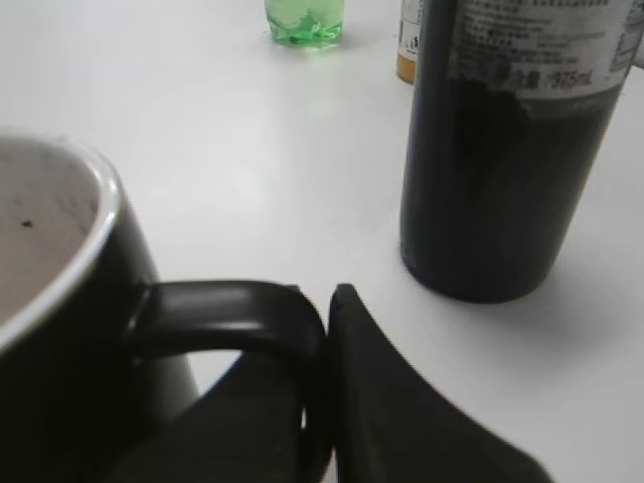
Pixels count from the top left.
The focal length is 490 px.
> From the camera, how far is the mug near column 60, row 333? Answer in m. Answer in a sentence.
The mug near column 60, row 333 sits 0.068 m from the camera.
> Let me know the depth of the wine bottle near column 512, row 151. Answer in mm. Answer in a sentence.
The estimated depth of the wine bottle near column 512, row 151 from the camera is 135 mm.
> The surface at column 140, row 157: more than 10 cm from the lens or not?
yes
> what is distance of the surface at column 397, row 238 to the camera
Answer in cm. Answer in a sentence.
In camera coordinates, the surface at column 397, row 238 has a depth of 20.0 cm.
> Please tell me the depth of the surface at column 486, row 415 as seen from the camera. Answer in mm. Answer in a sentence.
In camera coordinates, the surface at column 486, row 415 has a depth of 141 mm.
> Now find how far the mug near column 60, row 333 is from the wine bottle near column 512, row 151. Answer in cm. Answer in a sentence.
The wine bottle near column 512, row 151 and the mug near column 60, row 333 sit about 11.5 cm from each other.
